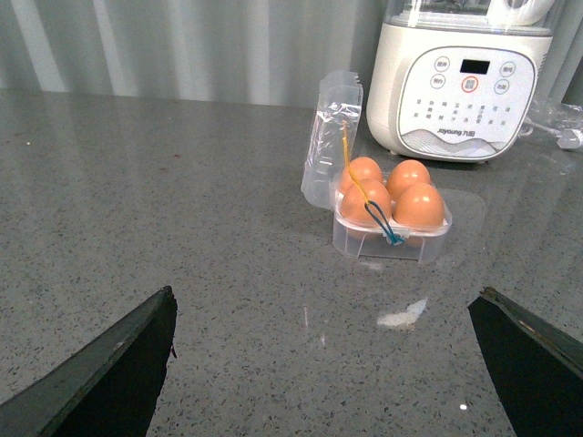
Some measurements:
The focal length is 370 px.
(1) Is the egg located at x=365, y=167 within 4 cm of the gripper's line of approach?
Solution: no
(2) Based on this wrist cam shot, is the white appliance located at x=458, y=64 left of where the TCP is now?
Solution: no
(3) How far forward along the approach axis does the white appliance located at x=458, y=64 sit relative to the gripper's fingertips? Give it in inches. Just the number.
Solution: 14.7
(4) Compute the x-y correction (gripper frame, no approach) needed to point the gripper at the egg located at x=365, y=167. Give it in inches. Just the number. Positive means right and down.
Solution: 2.3, 2.0
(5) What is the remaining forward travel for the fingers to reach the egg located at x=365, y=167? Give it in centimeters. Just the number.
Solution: 23.4
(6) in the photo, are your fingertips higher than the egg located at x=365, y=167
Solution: no
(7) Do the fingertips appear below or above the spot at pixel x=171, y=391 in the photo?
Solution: above
